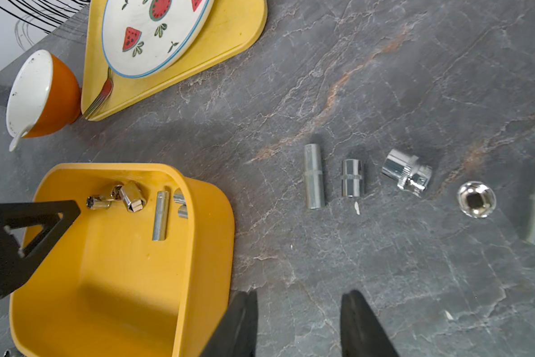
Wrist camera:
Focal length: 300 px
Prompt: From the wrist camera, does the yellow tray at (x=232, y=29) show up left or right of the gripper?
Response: Left

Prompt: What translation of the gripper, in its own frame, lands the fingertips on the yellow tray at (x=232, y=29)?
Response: Left: 72 mm, up: 37 mm and forward: 275 mm

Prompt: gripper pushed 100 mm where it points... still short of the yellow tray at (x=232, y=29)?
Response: Yes

